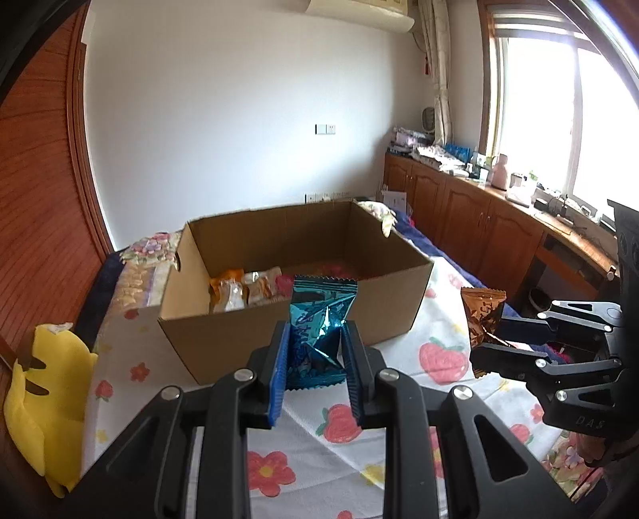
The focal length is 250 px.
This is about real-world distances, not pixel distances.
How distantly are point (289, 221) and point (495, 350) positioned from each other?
375 mm

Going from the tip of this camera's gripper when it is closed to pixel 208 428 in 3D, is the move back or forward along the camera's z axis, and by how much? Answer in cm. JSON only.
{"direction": "back", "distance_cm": 7.9}

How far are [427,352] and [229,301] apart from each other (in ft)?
0.98

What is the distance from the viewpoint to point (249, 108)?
4.871ft

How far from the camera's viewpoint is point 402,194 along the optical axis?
191.6cm

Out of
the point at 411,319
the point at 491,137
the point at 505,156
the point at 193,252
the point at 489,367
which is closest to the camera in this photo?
the point at 489,367

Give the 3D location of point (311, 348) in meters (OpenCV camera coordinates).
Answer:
(-0.003, 0.039, 0.111)

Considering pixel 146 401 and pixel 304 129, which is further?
pixel 304 129

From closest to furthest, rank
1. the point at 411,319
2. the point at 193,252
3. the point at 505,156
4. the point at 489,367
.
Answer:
the point at 489,367, the point at 411,319, the point at 193,252, the point at 505,156

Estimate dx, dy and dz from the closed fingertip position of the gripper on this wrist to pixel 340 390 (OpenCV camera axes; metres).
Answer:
(0.027, 0.113, 0.133)

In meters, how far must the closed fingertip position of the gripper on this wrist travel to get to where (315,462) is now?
0.17

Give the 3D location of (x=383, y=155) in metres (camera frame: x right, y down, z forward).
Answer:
(0.605, -1.002, 2.028)

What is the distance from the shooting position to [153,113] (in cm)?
122.2

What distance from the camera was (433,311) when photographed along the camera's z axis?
371 mm

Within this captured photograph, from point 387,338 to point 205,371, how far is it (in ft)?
0.80

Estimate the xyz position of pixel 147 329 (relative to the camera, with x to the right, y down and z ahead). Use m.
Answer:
(-0.276, 0.105, 0.320)

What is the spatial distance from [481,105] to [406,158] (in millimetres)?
809

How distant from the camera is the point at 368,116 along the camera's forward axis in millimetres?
1783

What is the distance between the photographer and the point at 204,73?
1203mm

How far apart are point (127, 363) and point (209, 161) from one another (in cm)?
171.6

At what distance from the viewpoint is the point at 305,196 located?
203.4cm

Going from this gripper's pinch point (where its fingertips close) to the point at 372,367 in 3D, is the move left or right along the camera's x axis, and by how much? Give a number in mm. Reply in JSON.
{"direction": "right", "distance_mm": 21}

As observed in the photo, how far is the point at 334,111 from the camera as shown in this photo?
5.525ft

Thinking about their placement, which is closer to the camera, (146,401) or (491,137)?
(146,401)

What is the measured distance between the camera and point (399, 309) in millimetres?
291

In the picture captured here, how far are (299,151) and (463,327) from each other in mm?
1811

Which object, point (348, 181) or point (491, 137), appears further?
point (348, 181)
